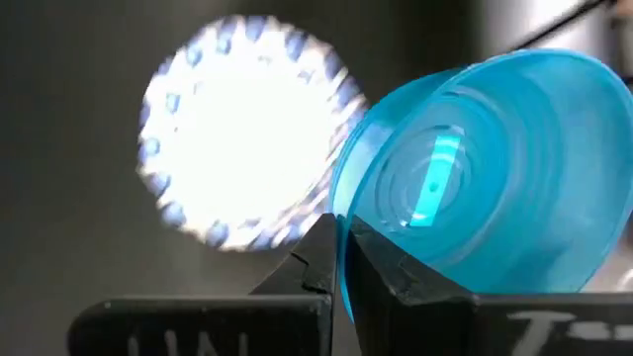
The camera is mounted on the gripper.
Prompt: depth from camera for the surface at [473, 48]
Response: About 13.8 inches.

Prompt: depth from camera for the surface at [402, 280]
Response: About 2.5 inches.

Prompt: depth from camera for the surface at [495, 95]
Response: About 5.3 inches.

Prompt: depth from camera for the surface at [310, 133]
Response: About 11.9 inches.

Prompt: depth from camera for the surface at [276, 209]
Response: About 11.4 inches.

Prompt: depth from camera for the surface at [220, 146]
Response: About 11.4 inches.

